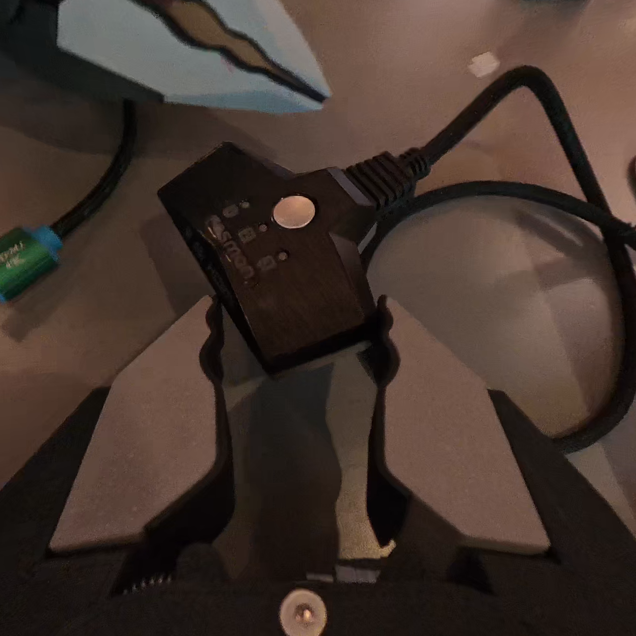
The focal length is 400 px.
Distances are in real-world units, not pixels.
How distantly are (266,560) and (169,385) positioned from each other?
90mm

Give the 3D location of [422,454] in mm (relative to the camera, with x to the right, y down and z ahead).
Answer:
(19, 26, 76)

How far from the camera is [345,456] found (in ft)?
0.53

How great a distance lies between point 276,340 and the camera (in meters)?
0.12

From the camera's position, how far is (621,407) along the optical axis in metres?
0.18

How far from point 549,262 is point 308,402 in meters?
0.15

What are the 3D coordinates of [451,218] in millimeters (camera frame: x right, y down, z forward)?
(70, -51, 222)

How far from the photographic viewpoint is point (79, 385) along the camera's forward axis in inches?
6.09

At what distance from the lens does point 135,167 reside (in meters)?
0.20

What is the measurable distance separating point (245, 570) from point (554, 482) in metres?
0.11

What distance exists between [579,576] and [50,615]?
2.86 inches

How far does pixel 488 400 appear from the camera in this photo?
0.09m

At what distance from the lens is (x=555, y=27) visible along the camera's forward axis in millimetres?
310

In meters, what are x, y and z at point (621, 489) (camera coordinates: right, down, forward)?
(0.130, 0.075, 0.176)

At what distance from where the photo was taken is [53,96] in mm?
209

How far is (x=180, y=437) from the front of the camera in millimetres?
77
